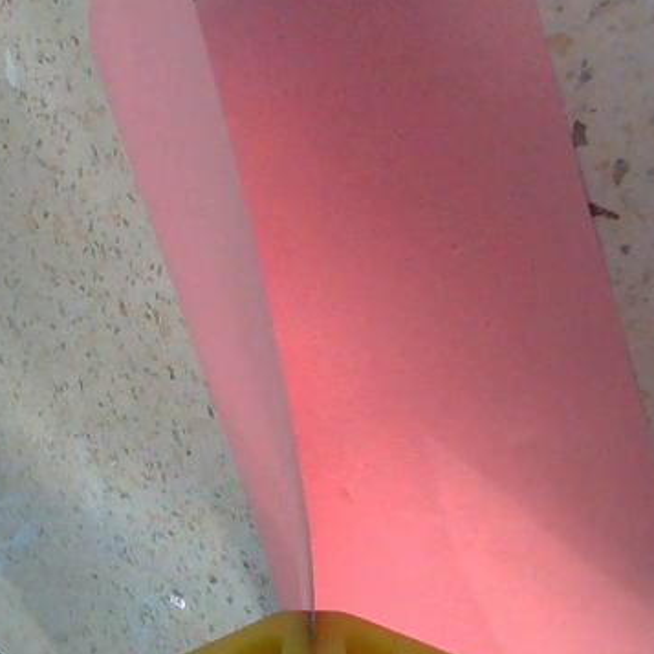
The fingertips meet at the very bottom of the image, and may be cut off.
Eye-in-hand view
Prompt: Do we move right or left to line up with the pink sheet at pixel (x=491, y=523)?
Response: Right

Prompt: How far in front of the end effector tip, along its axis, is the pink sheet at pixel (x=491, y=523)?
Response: 2.7 cm

